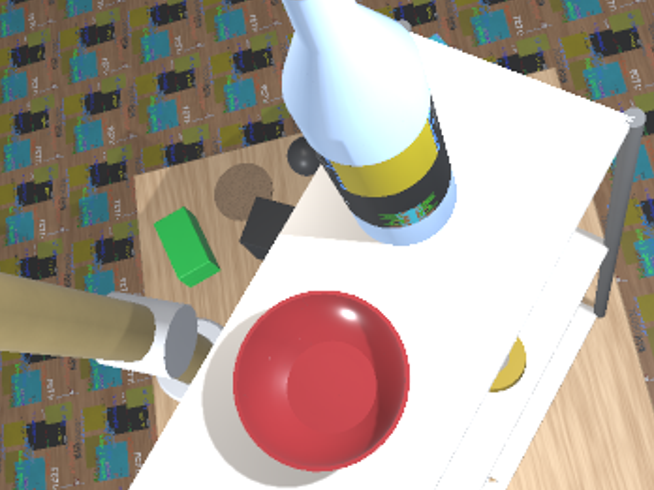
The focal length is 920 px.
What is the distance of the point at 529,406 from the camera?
115.3cm

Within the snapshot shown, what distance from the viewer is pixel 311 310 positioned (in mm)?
630

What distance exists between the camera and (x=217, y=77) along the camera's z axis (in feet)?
7.544

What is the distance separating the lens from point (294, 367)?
639 mm

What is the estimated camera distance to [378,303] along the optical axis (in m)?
0.644

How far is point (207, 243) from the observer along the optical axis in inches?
52.01

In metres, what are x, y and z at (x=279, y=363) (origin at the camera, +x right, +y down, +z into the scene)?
(-0.033, 0.082, 0.637)

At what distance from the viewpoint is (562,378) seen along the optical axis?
115.4cm

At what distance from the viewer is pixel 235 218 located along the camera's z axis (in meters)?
1.325

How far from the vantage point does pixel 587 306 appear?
3.848 feet

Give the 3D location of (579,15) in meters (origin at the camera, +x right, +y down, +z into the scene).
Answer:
(0.572, -0.521, 2.125)

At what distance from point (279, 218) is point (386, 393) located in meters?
0.631

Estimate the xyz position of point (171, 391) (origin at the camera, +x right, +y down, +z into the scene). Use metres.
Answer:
(-0.209, 0.197, 1.235)
